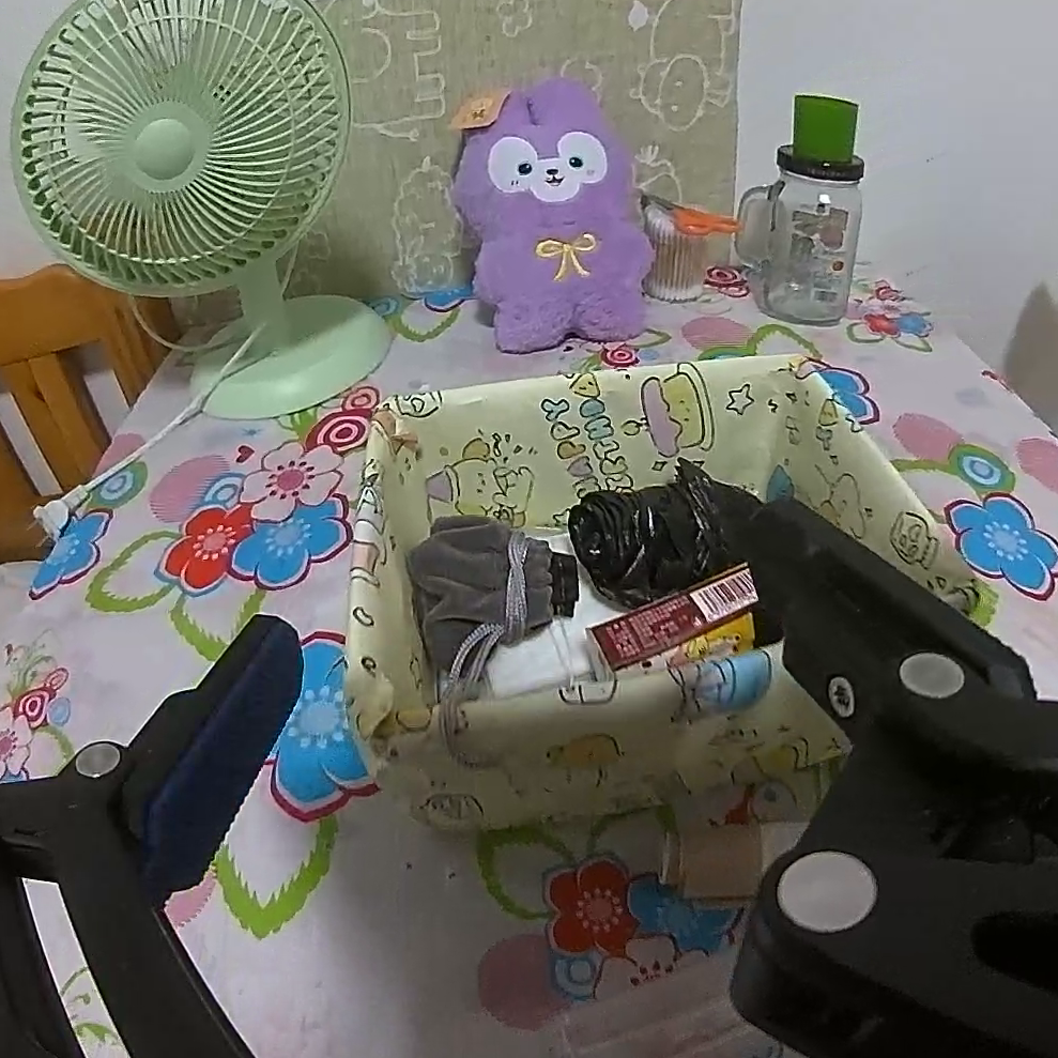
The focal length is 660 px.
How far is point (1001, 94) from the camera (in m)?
0.54
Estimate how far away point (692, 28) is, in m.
0.49
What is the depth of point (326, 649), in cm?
28.7
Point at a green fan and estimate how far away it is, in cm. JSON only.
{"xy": [182, 116], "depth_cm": 28.2}
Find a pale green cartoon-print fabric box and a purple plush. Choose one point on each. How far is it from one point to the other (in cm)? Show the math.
Pale green cartoon-print fabric box: at (515, 448), depth ≈ 29.0 cm
Purple plush: at (545, 188), depth ≈ 46.7 cm
Gap in the image plane ≈ 19.1 cm
Depth gap = 46.7 − 29.0 = 17.7 cm
Straight-line distance = √(gap in the image plane² + depth gap²) = √(19.1² + 17.7²) = 26.0 cm
